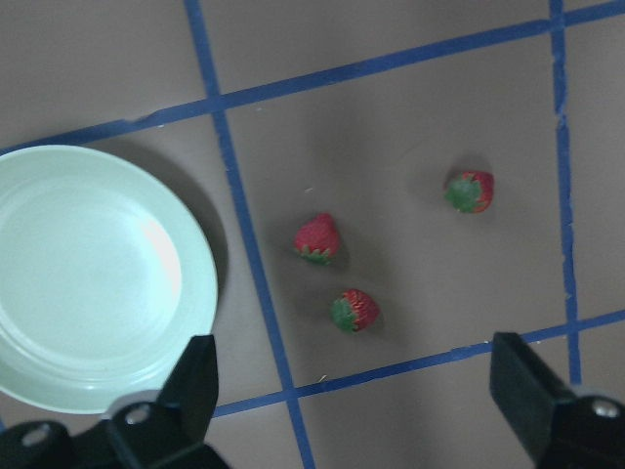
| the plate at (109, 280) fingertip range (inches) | 9.6 |
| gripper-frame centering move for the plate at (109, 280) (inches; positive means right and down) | (-6.7, 1.3) |
